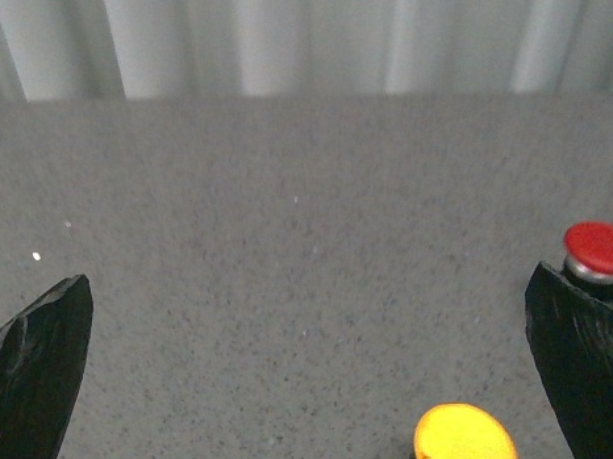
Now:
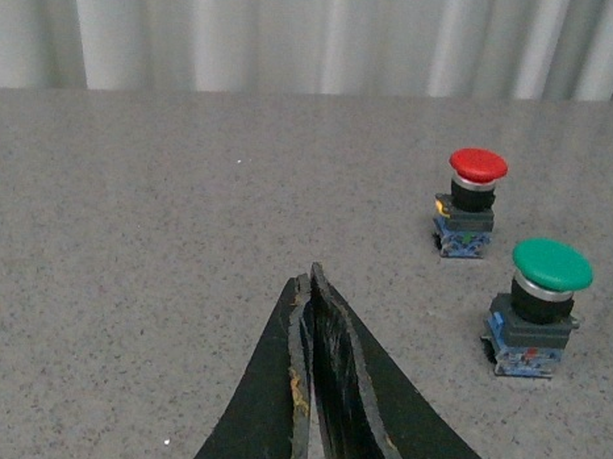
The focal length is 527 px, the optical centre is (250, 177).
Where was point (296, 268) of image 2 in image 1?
[370, 364]
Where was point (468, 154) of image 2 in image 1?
[588, 233]
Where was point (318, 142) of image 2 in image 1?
[387, 167]
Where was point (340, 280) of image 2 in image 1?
[422, 384]
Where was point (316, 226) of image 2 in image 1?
[390, 298]
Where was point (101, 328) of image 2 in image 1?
[149, 455]
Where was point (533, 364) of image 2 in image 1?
out of view
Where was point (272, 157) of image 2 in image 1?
[334, 191]
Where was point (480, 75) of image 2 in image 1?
[577, 63]
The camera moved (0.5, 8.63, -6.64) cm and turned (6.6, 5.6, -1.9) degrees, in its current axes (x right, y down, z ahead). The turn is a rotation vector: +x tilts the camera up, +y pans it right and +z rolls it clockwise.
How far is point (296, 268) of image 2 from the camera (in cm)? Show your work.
In image 1: (370, 364)
Lens distortion: small
Without the rotation = (370, 364) rotated by (-6.6, -5.6, 1.9) degrees = (314, 435)
Parallax in y = 435 - 268 = 167 px
Pixels from centre = 435 - 177 = 258 px
Depth = (focal length * move down - pixels from centre * move ahead) / parallax = (527 * 8.63 - 258 * (-6.64)) / 167 = (4548.01 - (-1713.12)) / 167 = 6261.13 / 167 = 37.5 cm
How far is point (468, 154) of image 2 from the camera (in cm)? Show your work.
In image 1: (588, 233)
Lens distortion: small
Without the rotation = (588, 233) rotated by (-6.6, -5.6, 1.9) degrees = (522, 301)
Parallax in y = 301 - 154 = 147 px
Pixels from centre = 301 - 177 = 124 px
Depth = (focal length * move down - pixels from centre * move ahead) / parallax = (527 * 8.63 - 124 * (-6.64)) / 147 = (4548.01 - (-823.36)) / 147 = 5371.37 / 147 = 36.5 cm
